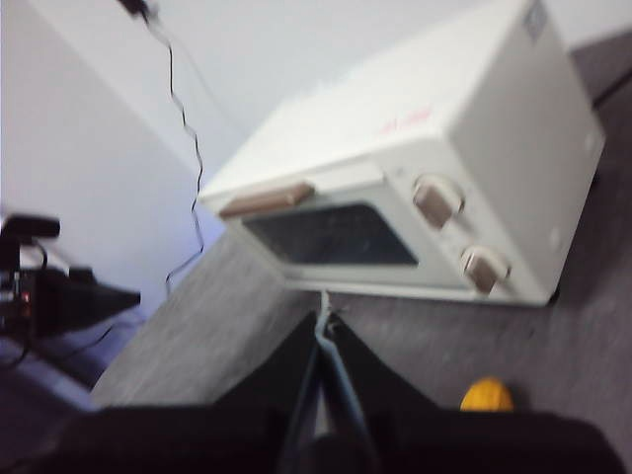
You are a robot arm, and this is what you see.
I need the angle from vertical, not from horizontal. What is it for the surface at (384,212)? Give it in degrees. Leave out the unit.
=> 1
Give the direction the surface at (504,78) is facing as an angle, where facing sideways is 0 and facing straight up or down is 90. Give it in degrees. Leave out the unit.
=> 1
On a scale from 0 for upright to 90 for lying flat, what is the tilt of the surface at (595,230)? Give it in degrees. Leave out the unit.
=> 90
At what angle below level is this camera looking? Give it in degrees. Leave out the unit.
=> 26
